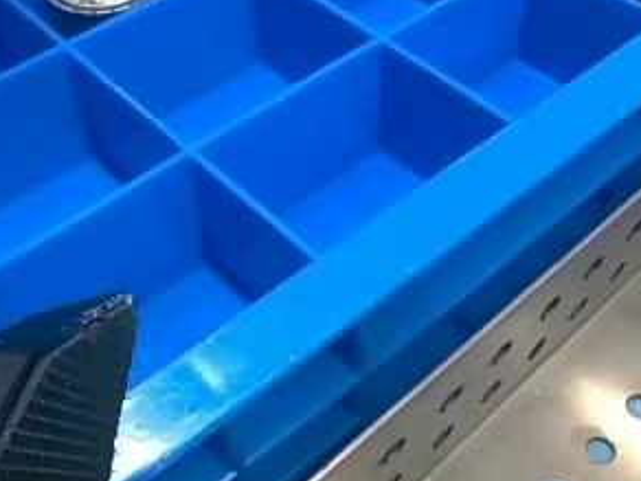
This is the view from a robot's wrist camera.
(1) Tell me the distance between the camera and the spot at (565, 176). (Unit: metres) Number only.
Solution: 0.175
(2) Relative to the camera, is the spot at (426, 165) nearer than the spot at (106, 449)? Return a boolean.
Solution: False
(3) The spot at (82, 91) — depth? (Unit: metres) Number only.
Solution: 0.217
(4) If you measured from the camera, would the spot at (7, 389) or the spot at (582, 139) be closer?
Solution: spot at (7, 389)
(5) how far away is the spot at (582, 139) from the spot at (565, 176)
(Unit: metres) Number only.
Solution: 0.009
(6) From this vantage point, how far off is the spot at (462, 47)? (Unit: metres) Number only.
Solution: 0.242
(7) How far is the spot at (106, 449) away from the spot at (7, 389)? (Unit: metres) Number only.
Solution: 0.021
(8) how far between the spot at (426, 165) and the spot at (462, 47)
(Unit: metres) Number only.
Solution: 0.038
